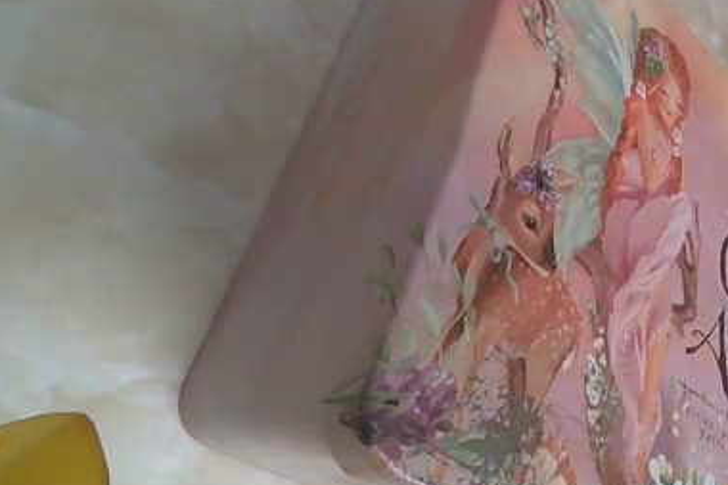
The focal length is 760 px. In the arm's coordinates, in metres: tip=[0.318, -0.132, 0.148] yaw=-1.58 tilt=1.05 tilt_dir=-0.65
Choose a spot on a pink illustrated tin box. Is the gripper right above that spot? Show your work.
Pink illustrated tin box: pixel (537, 319)
Spot straight below the gripper: (77, 438)
Gap right in the picture ≈ 0.070 m
Gap up in the picture ≈ 0.030 m
Picture right, in the arm's axes = (cos(yaw), sin(yaw)) = (cos(-1.58), sin(-1.58)) = (-0.009, -1.000)
Picture up, in the arm's axes = (-sin(yaw), cos(yaw)) = (1.000, -0.009)
Move = gap right × picture right + gap up × picture up = 0.070 × (-0.009, -1.000) + 0.030 × (1.000, -0.009) = (0.029, -0.070) m
New position = tip + move = (0.318, -0.132) + (0.029, -0.070) = (0.347, -0.202) m
Distance to move = √(0.029² + (-0.070)²) = 0.076 m
Lined up (within 0.02 m)? 0.076 ≥ 0.02, so no
